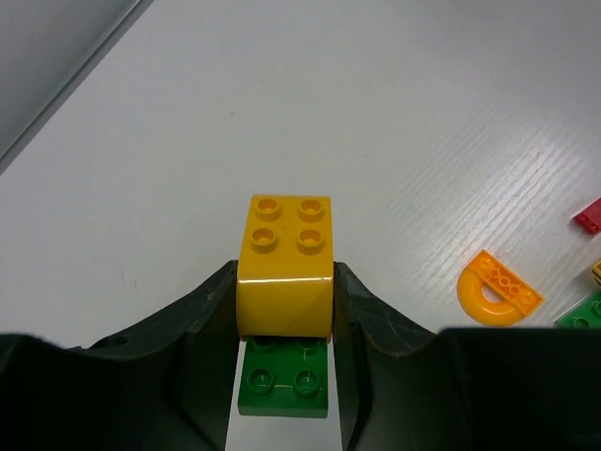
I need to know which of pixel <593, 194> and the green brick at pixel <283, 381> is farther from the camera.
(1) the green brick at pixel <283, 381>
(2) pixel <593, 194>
(2)

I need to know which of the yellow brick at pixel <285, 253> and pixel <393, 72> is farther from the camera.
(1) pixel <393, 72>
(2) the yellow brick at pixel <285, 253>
(1)

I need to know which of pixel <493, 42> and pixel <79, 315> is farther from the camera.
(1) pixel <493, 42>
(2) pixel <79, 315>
(2)

